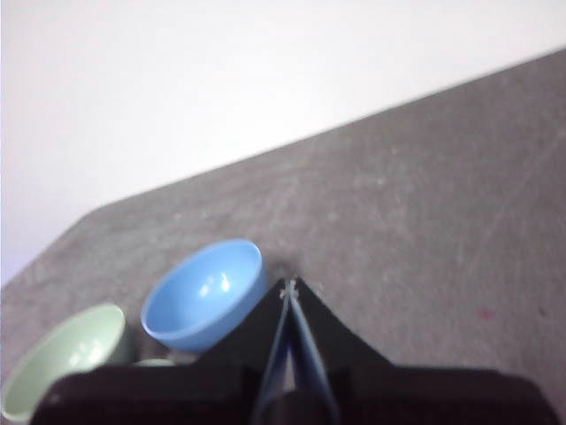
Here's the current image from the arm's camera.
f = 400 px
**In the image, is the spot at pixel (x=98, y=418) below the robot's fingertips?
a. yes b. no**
a

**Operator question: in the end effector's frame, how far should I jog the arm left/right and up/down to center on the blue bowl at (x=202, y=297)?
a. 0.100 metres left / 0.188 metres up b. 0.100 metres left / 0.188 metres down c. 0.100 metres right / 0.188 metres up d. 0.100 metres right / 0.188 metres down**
b

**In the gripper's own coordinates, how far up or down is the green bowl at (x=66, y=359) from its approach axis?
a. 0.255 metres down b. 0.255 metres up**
a

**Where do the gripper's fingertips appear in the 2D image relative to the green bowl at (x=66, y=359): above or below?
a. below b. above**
b

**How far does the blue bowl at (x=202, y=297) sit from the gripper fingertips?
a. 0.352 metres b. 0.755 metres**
a

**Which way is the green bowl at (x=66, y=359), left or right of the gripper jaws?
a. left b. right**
a

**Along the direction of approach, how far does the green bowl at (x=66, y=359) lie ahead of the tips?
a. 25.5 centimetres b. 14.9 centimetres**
a

